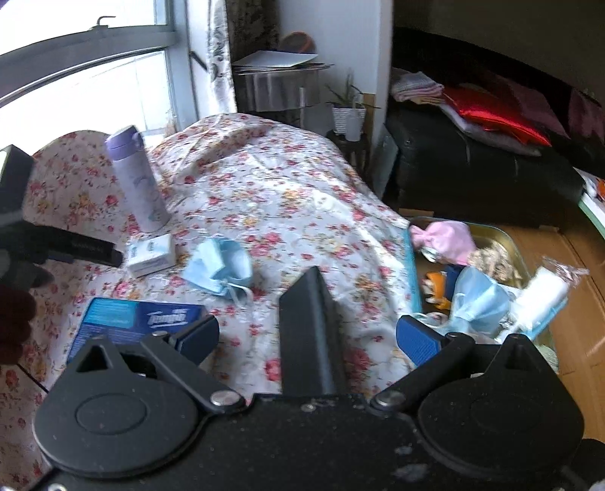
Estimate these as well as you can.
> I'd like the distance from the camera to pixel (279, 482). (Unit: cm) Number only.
3.7
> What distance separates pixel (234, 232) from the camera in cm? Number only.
41.7
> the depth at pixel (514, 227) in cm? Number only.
102.7
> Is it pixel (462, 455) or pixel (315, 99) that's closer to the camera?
pixel (462, 455)
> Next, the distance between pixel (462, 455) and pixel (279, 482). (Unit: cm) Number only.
3.5
